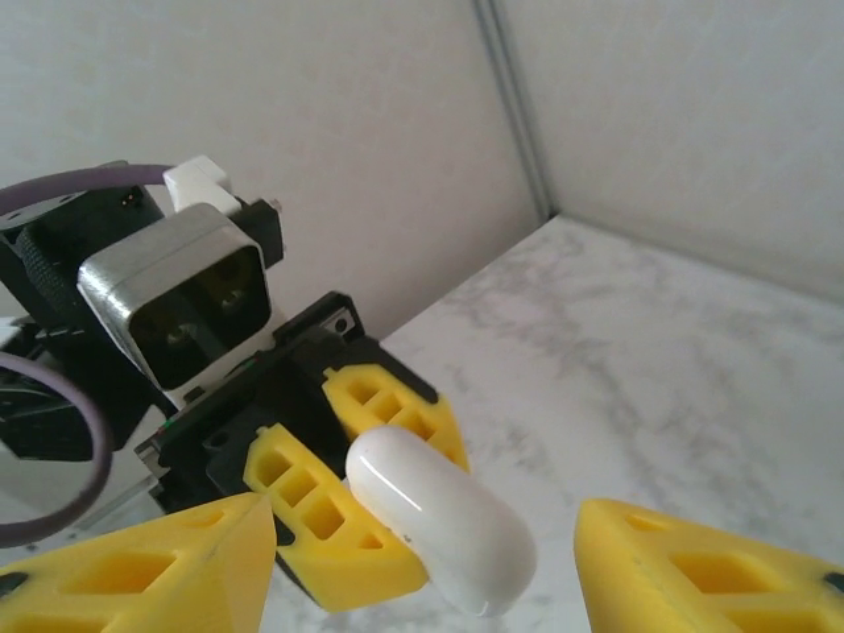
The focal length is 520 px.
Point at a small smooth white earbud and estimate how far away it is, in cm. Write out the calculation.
Position in the image: (472, 543)
Opposite edges: (360, 435), (519, 594)
Size in pixels = √((519 - 360)² + (594 - 435)²) = 225 px
True size ≈ 5.7 cm
Distance from the camera = focal length · true size / size in pixels = 520 · 5.7 / 225 = 13.2 cm
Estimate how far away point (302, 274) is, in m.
0.777
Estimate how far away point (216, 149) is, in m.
0.654
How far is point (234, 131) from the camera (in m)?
0.655
